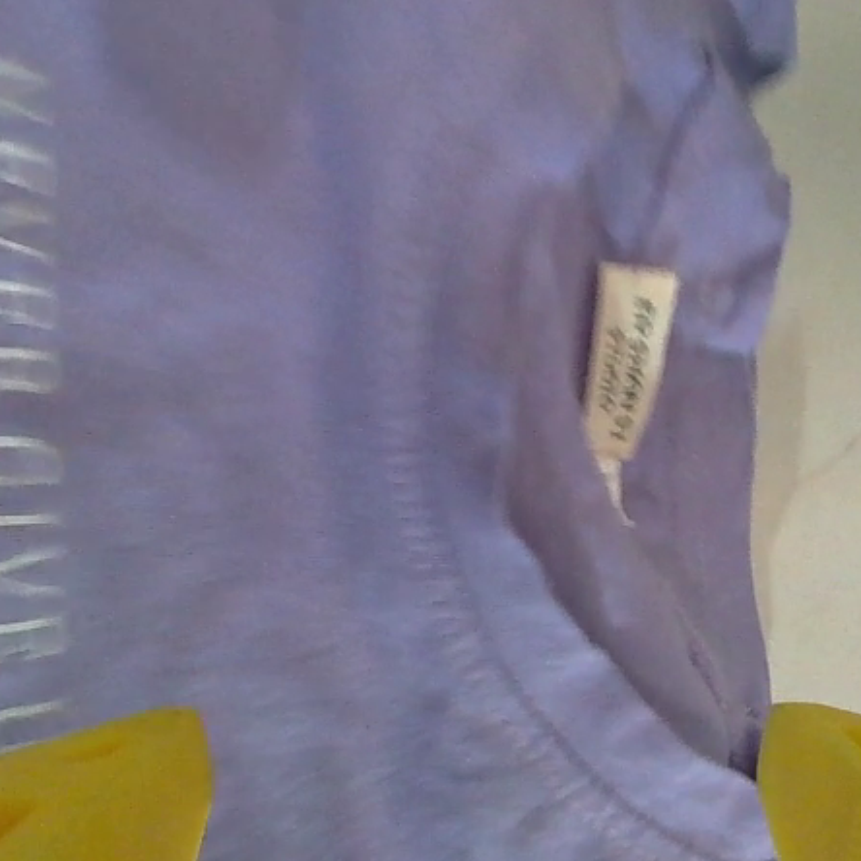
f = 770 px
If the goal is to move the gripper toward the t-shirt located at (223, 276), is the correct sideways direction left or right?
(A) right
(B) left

(B) left

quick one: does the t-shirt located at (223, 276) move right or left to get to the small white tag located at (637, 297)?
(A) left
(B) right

(B) right

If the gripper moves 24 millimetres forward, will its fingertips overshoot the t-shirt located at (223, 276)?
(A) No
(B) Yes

(A) No

